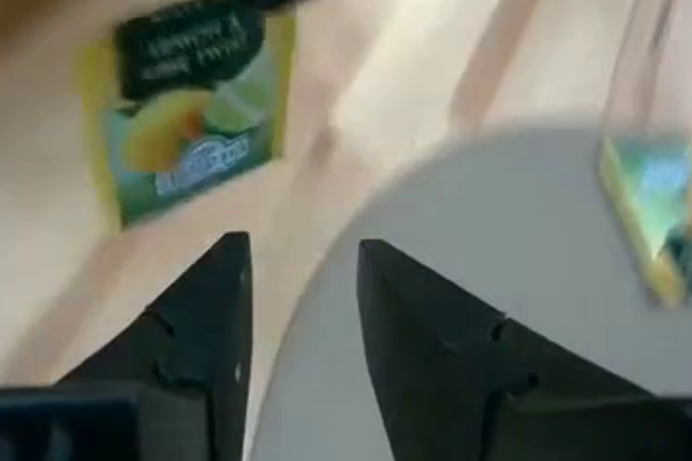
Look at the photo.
Input: the yellow-green tea sachet at <189, 112> less than 0.033 m from the end effector fingertips
(A) No
(B) Yes
Output: (A)
